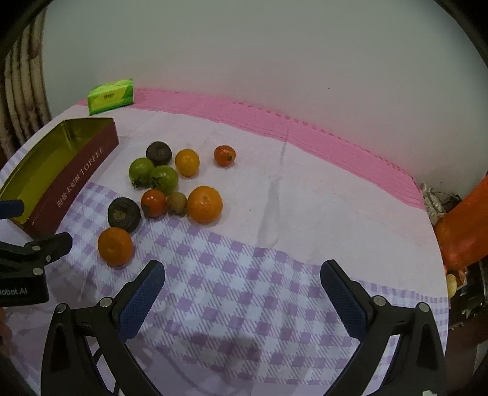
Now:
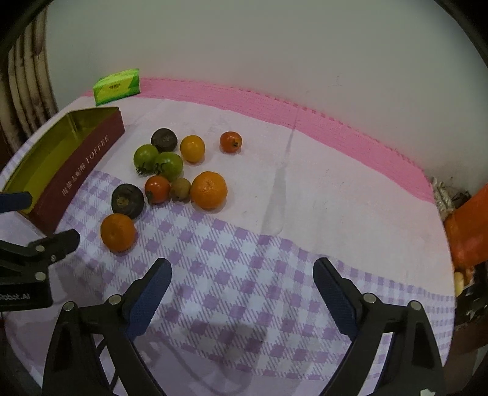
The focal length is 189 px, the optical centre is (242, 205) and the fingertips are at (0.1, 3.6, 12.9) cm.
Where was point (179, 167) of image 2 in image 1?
[174, 180]
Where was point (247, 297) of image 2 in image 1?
[245, 308]
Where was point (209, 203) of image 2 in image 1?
[204, 217]
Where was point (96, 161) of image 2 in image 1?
[91, 172]
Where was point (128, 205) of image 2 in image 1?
[126, 219]
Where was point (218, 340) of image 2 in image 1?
[219, 351]
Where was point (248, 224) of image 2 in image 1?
[244, 237]
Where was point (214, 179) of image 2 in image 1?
[210, 194]
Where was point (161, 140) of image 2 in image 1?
[156, 153]
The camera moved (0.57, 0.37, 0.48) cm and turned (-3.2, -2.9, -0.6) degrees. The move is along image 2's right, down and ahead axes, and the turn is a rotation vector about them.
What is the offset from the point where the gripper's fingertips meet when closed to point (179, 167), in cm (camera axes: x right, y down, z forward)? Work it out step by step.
In image 1: (174, 180)
Lens distortion: small
With the camera's turn undone = (174, 180) rotated by (3.2, 2.9, 0.6) degrees = (184, 169)
Shift in x = 184 - 179 = 5 px, too small to triangulate
Depth ≈ 22.0 cm
Right of the camera ≈ -7.8 cm
Down from the camera ≈ -4.7 cm
From the fingertips = (right, down, depth) - fingertips = (-7.8, -4.7, 22.0) - (0.1, 3.6, 12.9) = (-7.9, -8.3, 9.1) cm
Would the fingertips close on that exact spot? no
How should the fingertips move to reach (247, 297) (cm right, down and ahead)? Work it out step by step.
In image 1: (245, 308)
Lens distortion: too large to triangulate
Depth ≈ 16.8 cm
Right of the camera ≈ 0.5 cm
Down from the camera ≈ 9.0 cm
From the fingertips = (right, down, depth) - fingertips = (0.5, 9.0, 16.8) - (0.1, 3.6, 12.9) = (0.4, 5.4, 3.9) cm
Would the fingertips close on that exact spot? no
